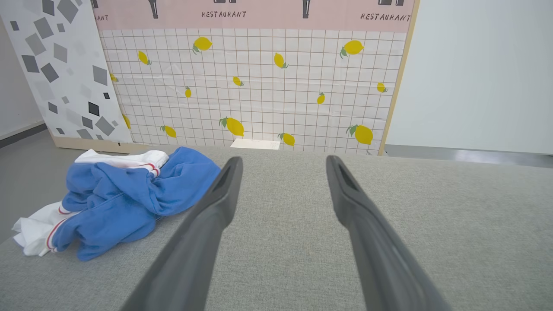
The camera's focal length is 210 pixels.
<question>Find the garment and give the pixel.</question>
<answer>column 121, row 194</answer>
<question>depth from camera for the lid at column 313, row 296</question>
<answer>No lid in view, so I can't say.</answer>
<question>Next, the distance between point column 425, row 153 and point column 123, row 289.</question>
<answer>The distance is about 1360 mm.</answer>
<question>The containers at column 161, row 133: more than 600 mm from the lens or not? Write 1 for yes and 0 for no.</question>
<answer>This photo doesn't show any containers.</answer>
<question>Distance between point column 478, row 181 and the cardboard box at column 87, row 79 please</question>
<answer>I don't see the cardboard box anywhere in the frame.</answer>
